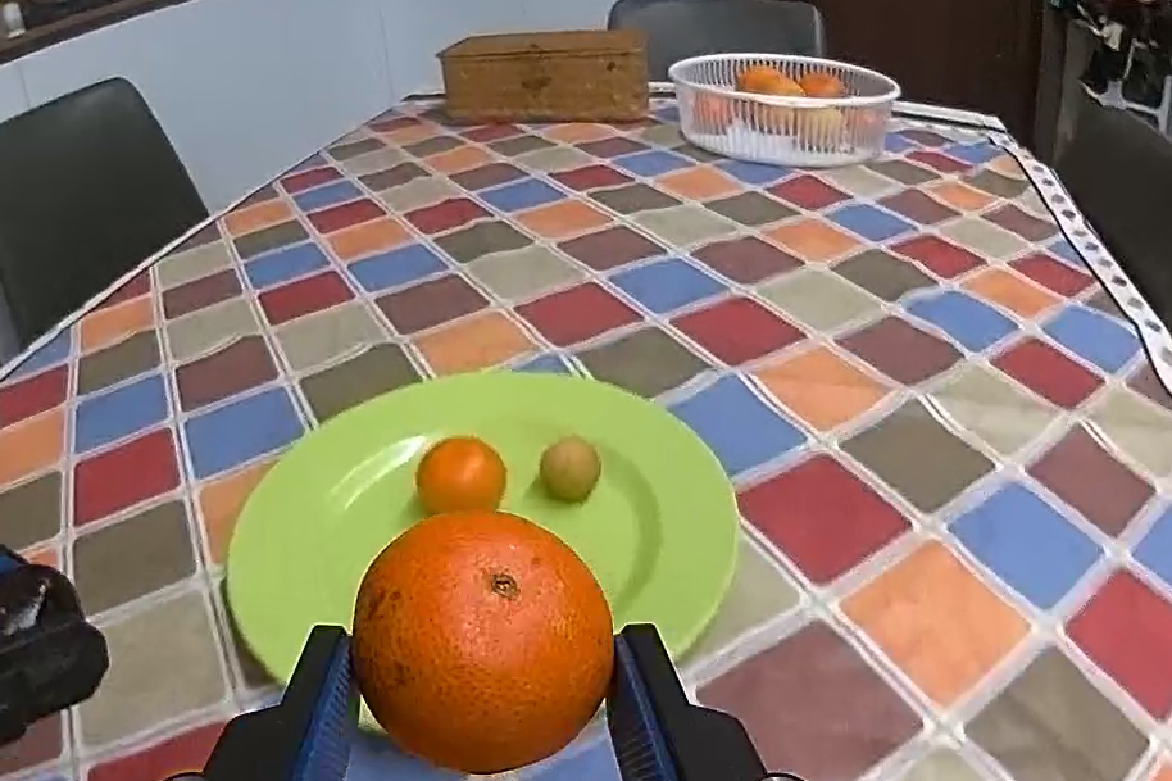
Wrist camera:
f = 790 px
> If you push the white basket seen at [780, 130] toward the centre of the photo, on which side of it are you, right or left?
Right
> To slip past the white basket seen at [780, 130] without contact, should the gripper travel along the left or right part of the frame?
Left
